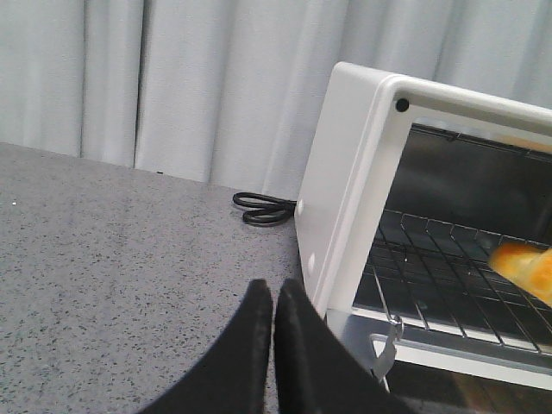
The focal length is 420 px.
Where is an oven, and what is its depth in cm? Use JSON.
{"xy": [428, 174], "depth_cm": 49.2}
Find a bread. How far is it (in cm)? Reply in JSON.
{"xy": [526, 265], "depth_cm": 31.0}
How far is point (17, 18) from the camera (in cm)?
54.7
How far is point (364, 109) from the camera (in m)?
0.27
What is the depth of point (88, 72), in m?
0.57
